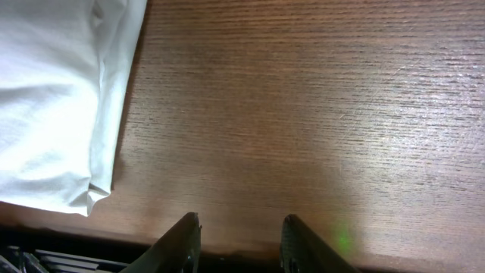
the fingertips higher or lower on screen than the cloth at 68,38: Lower.
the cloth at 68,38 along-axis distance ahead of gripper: 77 mm.
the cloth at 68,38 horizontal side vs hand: Left.
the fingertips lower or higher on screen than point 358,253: Higher.
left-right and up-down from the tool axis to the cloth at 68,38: 98 mm to the left, 64 mm up.
